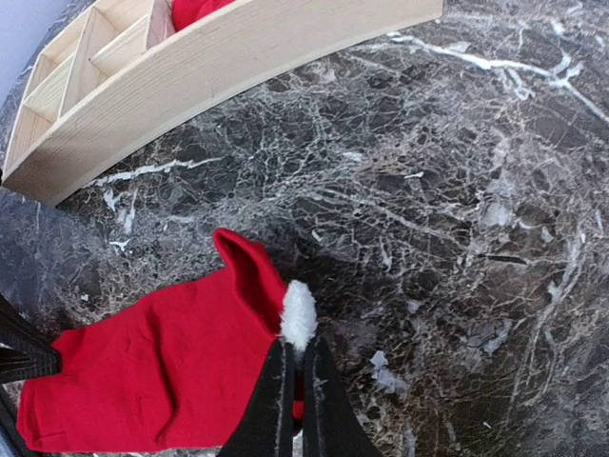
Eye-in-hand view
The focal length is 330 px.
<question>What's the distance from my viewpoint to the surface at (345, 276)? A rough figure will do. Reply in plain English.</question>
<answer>In camera coordinates, the surface at (345, 276) has a depth of 5 in.</answer>
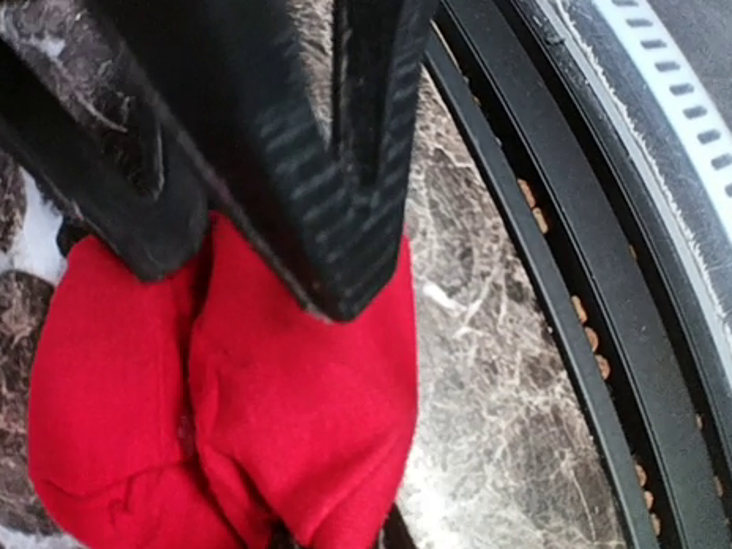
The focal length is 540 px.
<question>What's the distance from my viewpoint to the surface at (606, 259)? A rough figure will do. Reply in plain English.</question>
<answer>In camera coordinates, the surface at (606, 259) has a depth of 6 in.</answer>
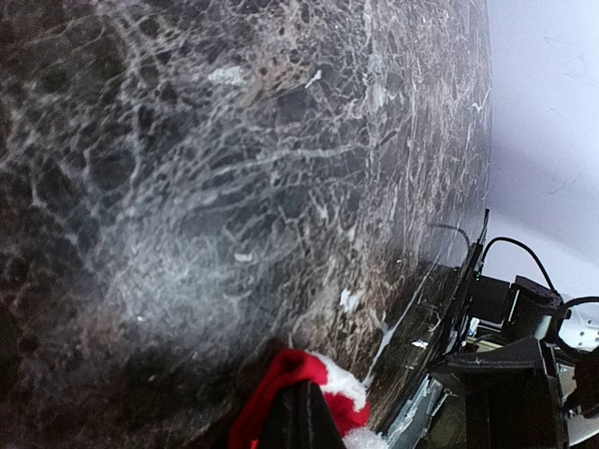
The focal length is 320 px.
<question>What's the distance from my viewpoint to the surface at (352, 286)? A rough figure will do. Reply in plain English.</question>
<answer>In camera coordinates, the surface at (352, 286) has a depth of 5 in.</answer>
